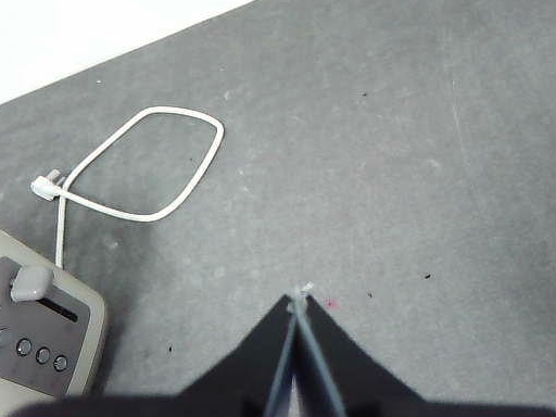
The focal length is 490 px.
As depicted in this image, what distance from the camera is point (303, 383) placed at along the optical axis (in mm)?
112

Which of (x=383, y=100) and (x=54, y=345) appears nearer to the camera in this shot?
(x=54, y=345)

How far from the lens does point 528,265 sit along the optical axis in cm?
38.5

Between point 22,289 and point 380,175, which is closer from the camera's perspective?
point 22,289

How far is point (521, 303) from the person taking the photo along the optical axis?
372 mm

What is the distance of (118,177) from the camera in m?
0.630

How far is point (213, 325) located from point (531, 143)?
34.1 centimetres

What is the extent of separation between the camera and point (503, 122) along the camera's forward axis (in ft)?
1.533

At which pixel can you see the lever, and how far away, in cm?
[32, 282], 38.0 cm

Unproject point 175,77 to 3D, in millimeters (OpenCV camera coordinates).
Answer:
(-145, -186, 708)

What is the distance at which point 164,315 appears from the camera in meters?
0.490

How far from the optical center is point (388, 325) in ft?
1.318

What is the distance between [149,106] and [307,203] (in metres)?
0.313

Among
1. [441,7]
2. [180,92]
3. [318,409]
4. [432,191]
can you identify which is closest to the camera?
[318,409]

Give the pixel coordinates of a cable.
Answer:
[112, 138]

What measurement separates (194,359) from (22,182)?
1.332 ft

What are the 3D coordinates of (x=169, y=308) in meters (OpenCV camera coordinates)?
(-0.107, 0.100, 0.492)

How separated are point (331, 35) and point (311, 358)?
59.8cm

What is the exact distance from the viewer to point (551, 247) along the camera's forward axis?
0.386 meters
